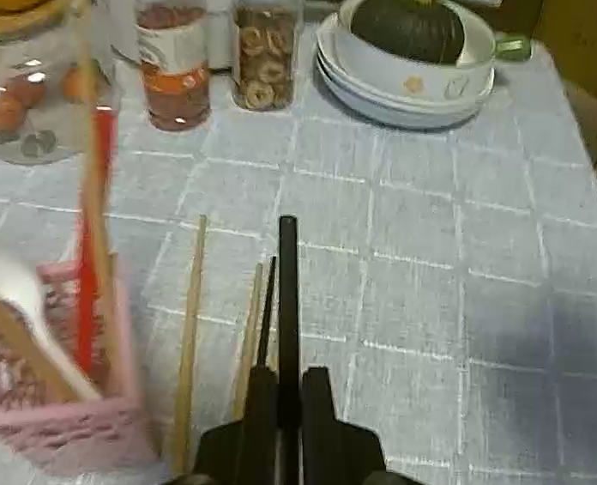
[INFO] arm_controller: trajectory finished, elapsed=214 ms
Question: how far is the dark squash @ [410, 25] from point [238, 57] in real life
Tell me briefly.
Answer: Estimated: 14.8 centimeters.

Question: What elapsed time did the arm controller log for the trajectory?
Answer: The log gives an elapsed time of 214 ms.

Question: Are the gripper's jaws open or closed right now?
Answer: The gripper looks closed, with its jaws around a dark stick.

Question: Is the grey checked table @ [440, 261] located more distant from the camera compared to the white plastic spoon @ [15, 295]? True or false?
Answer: True.

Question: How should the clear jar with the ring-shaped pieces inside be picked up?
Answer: Grip it gently around its sides and keep it upright so nothing spills or breaks.

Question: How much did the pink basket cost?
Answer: Can't tell from the photo.

